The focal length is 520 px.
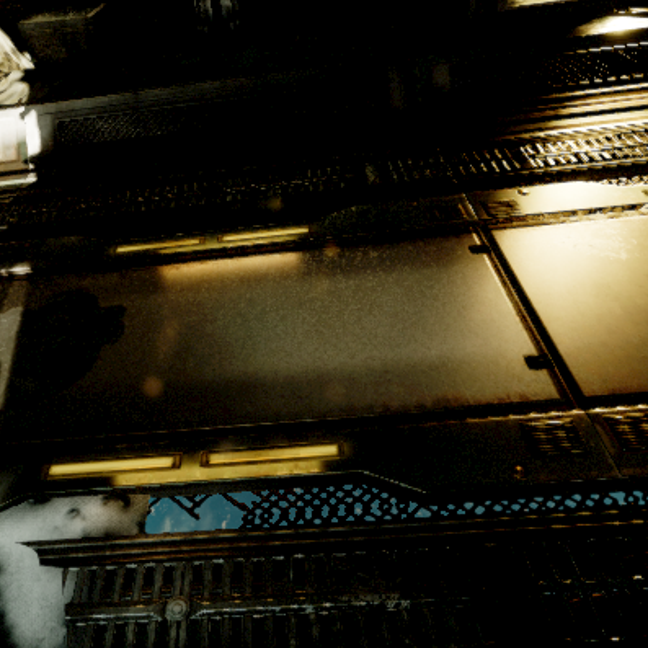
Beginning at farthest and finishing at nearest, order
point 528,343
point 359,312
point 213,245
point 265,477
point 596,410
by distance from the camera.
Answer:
point 213,245
point 359,312
point 528,343
point 596,410
point 265,477

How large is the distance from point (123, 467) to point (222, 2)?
201 inches

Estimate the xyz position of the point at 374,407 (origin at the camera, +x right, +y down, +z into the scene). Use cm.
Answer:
(23, 41, 264)

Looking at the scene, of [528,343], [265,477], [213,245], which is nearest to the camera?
[265,477]

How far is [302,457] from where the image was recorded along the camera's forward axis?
94.3 inches

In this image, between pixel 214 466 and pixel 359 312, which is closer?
pixel 214 466

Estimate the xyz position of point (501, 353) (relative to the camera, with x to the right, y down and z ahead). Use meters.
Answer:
(0.90, 0.15, 2.86)

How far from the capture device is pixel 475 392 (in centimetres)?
269

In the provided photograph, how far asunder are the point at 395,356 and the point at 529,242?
1.31 m

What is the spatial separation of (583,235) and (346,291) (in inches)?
61.0

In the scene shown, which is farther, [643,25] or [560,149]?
[643,25]

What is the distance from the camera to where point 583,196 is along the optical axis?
375cm

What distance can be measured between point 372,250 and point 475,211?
2.54 feet

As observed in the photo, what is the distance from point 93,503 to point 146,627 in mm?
598

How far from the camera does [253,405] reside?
2.65 m

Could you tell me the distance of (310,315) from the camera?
10.1ft

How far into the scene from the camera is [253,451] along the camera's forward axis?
242 cm

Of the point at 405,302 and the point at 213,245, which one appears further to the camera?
the point at 213,245

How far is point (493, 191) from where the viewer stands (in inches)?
151

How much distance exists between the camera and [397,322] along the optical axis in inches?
120

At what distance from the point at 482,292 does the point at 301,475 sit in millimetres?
1572

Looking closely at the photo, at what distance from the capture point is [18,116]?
448 cm

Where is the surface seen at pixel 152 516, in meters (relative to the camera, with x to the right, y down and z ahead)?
(-1.55, 1.72, 4.55)
